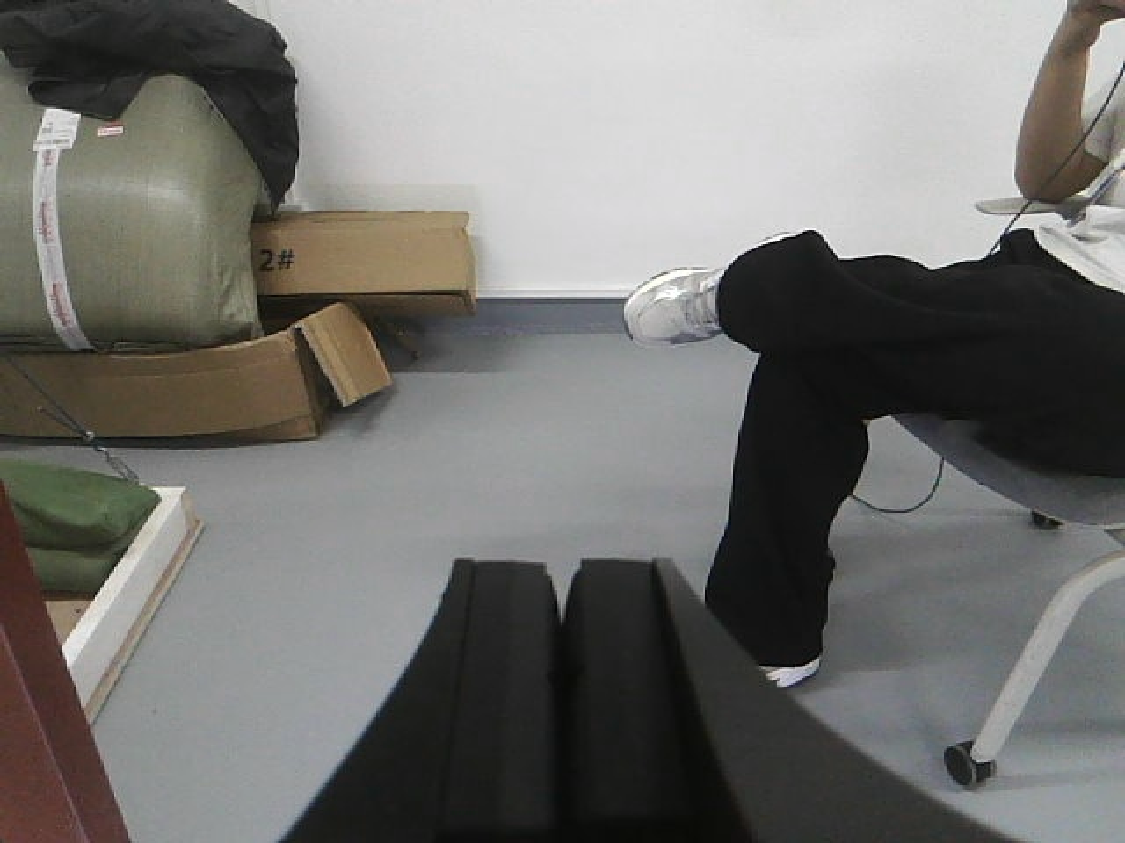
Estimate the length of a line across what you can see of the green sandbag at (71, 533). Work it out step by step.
Real span ≈ 19.4 cm
Opposite edges: (62, 591), (81, 471)
Span in the image = √((81 − 62)² + (591 − 471)²) = 121 px
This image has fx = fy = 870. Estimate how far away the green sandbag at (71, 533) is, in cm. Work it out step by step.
Depth = focal length × real span ÷ span in the image = 870 × 19.4 ÷ 121 = 139.5 cm
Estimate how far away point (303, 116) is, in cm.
213.5
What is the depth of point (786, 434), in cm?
111.5
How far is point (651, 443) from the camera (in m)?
1.894
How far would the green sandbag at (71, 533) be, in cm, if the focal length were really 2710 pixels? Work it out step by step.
Depth = focal length × real span ÷ span in the image = 2710 × 19.4 ÷ 121 = 434.5 cm
